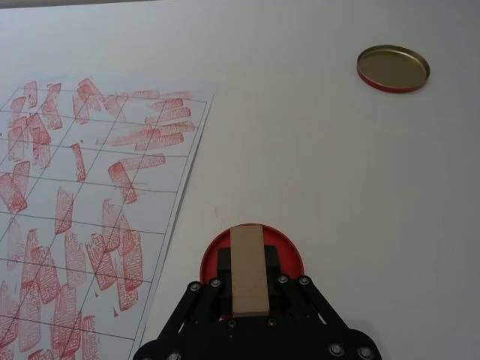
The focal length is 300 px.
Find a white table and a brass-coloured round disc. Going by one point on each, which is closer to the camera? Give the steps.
White table: at (322, 150), depth ~ 24.2 cm
Brass-coloured round disc: at (394, 67), depth ~ 28.3 cm
Depths: 24.2 < 28.3
Answer: white table
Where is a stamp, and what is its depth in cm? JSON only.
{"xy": [249, 280], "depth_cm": 15.1}
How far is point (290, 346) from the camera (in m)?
0.103
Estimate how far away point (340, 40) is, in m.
0.310
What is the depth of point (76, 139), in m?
0.256
